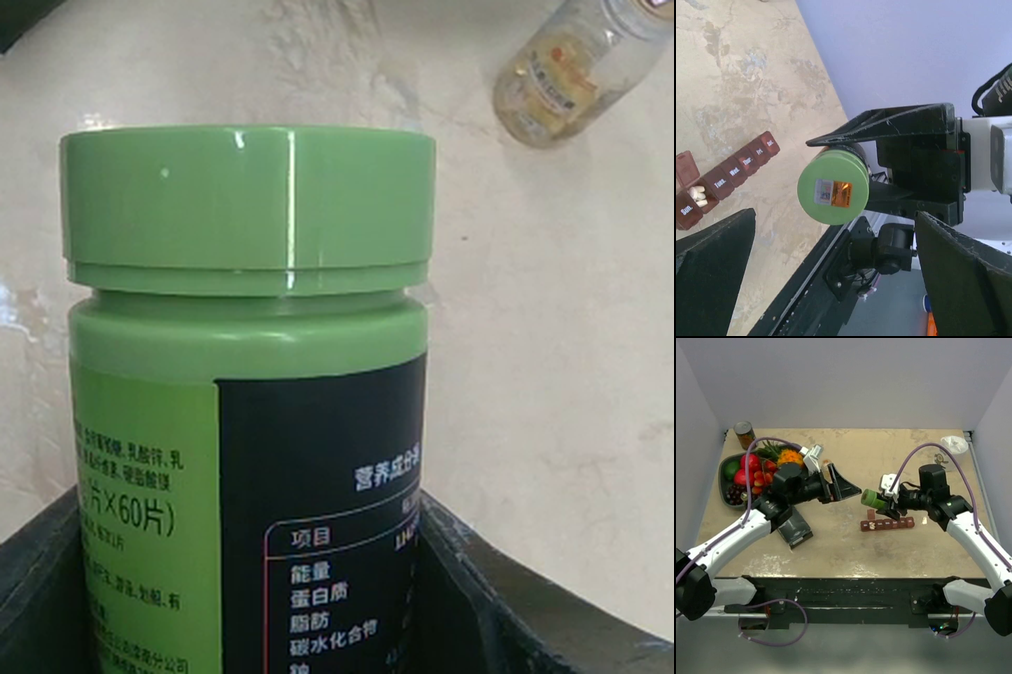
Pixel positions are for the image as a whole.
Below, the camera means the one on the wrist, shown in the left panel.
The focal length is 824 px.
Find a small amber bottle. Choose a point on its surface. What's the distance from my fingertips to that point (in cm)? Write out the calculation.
Where the fingertips would meet: at (253, 501), depth ≈ 14.9 cm
Small amber bottle: at (599, 40), depth ≈ 35.1 cm
Forward = object depth - fingertip depth = 35.1 - 14.9 = 20.2 cm
Right of the fingertips ≈ 14.8 cm
Down from the fingertips ≈ -17.4 cm
Straight-line distance = sqrt(forward^2 + right^2 + down^2) = sqrt(20.2^2 + 14.8^2 + (-17.4)^2) = 30.5 cm
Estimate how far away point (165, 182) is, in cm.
8.7
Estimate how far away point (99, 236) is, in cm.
9.4
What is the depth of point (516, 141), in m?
0.417
